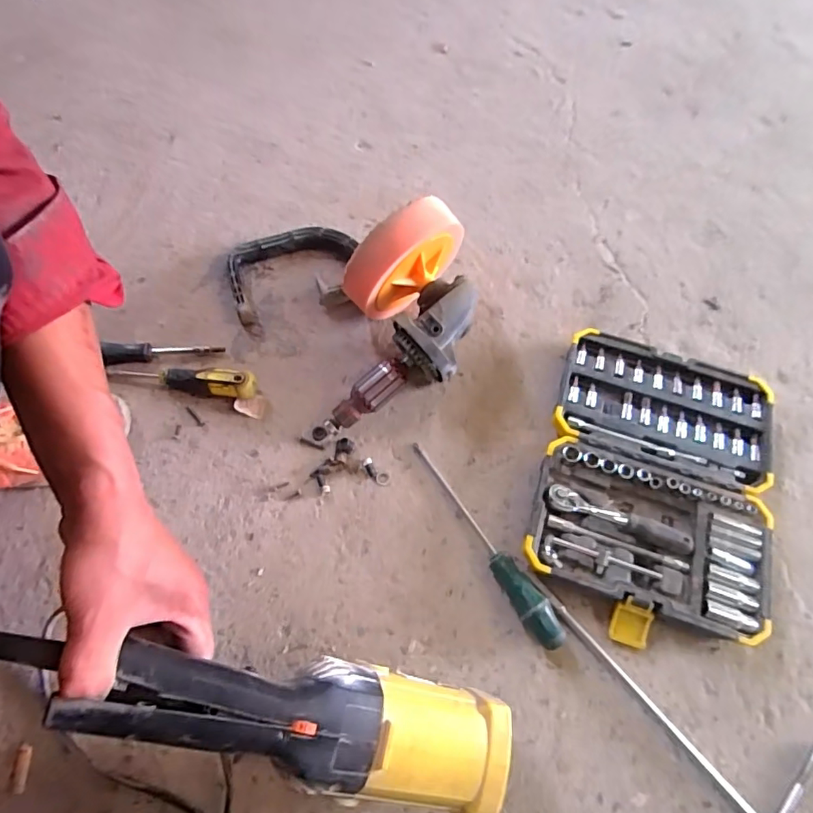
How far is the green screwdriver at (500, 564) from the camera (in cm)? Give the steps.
Opposite edges: (419, 447), (546, 649)
True span parallel to the image plane: about 24.3 cm
Span in pixels = sqrt((546 - 419)^2 + (649 - 447)^2) = 239 px
Focal length: about 500 px
Depth = focal length * true span / span in pixels = 500 * 24.3 / 239 = 50.8 cm
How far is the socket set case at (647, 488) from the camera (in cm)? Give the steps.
Opposite edges: (639, 343), (639, 648)
True span parallel to the image plane: about 33.2 cm
Span in pixels = 648 - 343 = 305 px
Depth = focal length * true span / span in pixels = 500 * 33.2 / 305 = 54.4 cm
